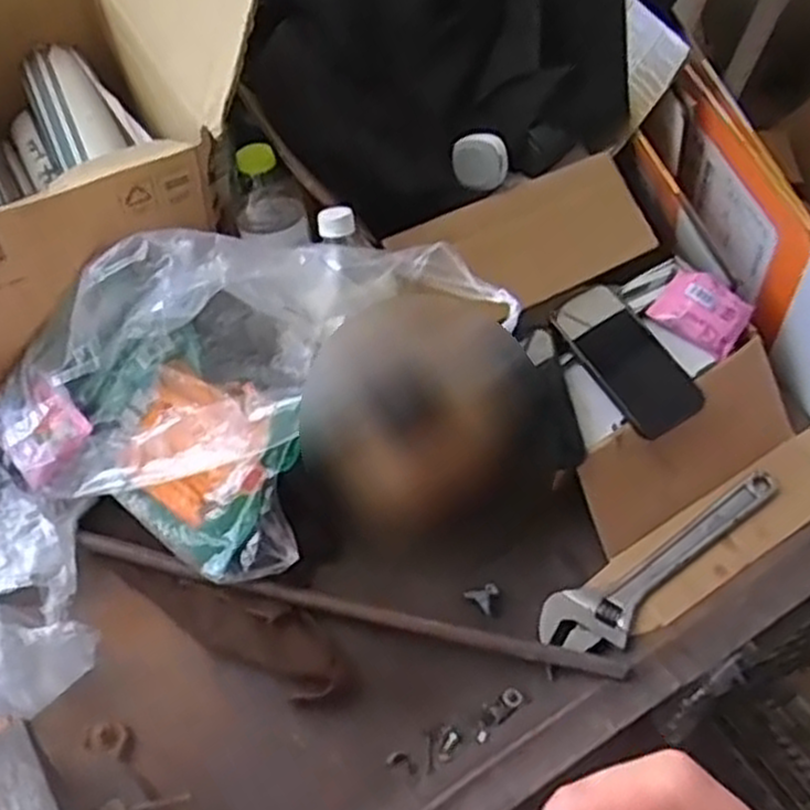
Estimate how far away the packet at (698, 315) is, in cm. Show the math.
Edge pixels: (664, 286), (742, 333)
Physical size across the view ≈ 9.3 cm
Size in pixels = √((742 − 664)² + (333 − 286)²) = 91 px
Focal length ≈ 830 px
Depth = focal length × physical size ÷ size in pixels = 830 × 9.3 ÷ 91 = 84.8 cm
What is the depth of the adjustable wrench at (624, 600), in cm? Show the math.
Edge pixels: (538, 634), (778, 490)
Physical size across the view ≈ 26.9 cm
Size in pixels = √((778 − 538)² + (634 − 490)²) = 280 px
Depth = focal length × physical size ÷ size in pixels = 830 × 26.9 ÷ 280 = 79.7 cm
